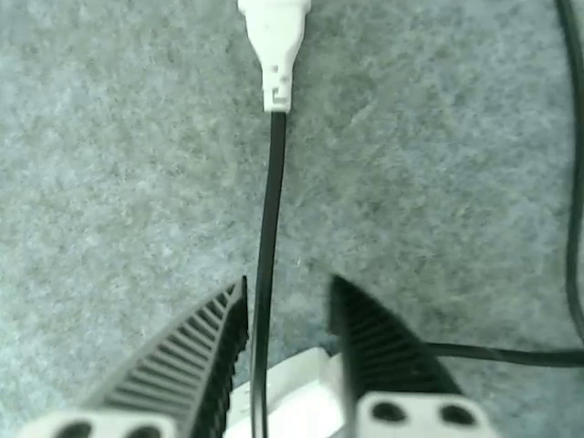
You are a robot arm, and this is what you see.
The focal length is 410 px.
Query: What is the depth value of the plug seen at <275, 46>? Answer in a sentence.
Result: The distance between the lens and the plug seen at <275, 46> is 14.1 cm.
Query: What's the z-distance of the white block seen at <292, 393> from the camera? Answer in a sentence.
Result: The white block seen at <292, 393> is at a depth of 13.5 cm.
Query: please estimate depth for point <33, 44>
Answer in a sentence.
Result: The depth of point <33, 44> is 16.2 cm.
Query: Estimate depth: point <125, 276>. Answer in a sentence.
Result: The distance between the lens and point <125, 276> is 16.7 cm.
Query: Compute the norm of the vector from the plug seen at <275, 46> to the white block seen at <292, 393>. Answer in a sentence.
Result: The distance separating the plug seen at <275, 46> and the white block seen at <292, 393> is roughly 11.6 cm.
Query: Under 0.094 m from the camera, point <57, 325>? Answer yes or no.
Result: no
